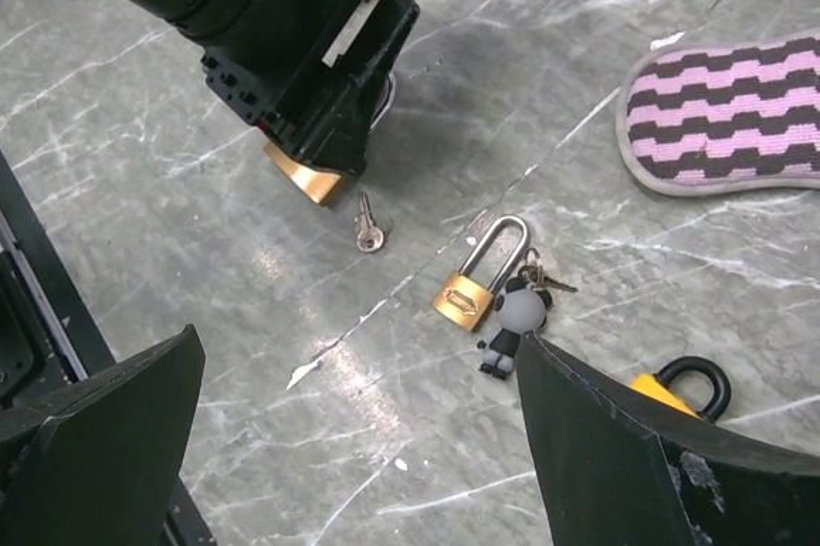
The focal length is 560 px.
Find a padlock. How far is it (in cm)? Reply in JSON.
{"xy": [466, 302], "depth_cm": 32.9}
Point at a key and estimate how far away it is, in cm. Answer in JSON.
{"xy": [370, 236], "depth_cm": 36.8}
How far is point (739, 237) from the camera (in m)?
0.298
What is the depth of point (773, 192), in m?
0.297
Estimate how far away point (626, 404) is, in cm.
9.4
